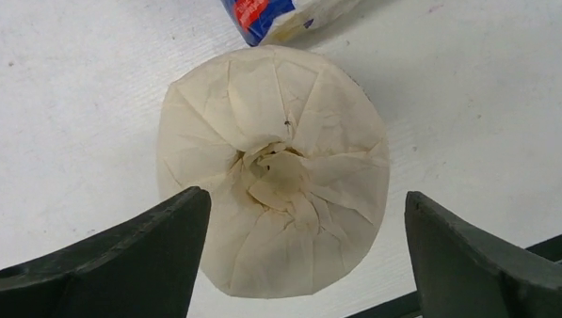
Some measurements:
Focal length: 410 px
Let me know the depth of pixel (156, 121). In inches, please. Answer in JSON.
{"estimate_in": 11.7}
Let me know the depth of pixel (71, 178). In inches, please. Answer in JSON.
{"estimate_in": 12.2}
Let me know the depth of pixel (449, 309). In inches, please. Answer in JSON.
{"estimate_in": 3.7}
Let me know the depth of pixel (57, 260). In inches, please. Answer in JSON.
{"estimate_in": 3.5}
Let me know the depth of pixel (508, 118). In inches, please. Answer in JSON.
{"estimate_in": 11.0}
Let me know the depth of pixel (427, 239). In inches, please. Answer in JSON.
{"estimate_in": 4.4}
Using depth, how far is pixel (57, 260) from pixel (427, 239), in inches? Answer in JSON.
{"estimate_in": 3.6}
